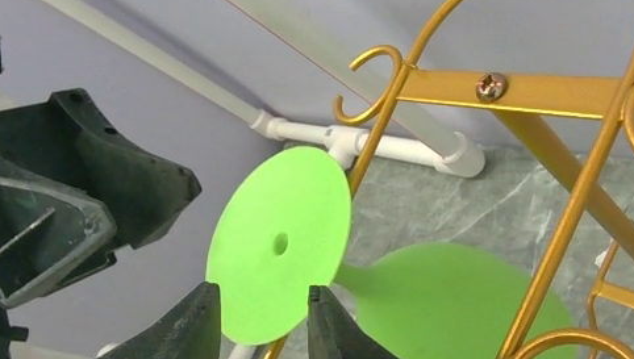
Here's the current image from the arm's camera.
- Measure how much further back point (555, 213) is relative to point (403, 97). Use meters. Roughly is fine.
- 0.31 m
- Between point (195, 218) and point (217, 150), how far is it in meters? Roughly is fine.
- 0.11 m
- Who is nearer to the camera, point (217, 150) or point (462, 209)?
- point (462, 209)
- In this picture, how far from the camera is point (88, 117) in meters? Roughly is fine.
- 0.32 m
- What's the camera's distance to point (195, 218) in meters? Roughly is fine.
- 0.84 m
